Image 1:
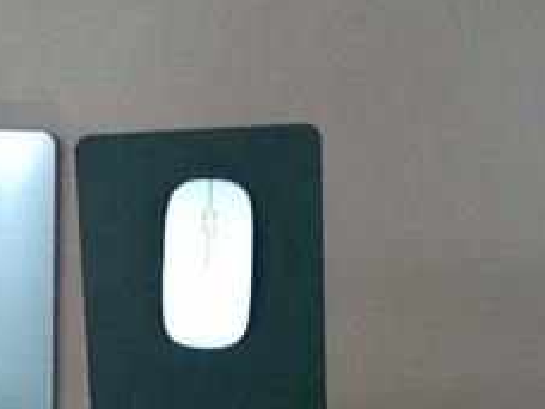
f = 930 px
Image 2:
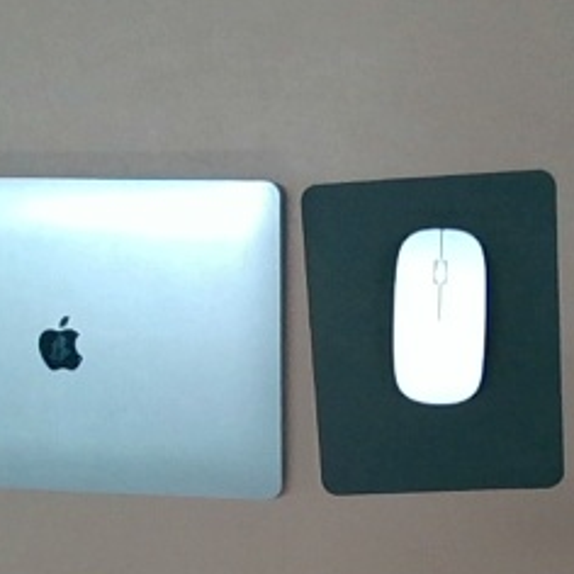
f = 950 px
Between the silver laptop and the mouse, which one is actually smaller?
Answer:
the mouse
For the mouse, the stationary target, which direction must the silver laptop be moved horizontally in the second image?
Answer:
right
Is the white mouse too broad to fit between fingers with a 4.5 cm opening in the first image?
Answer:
yes
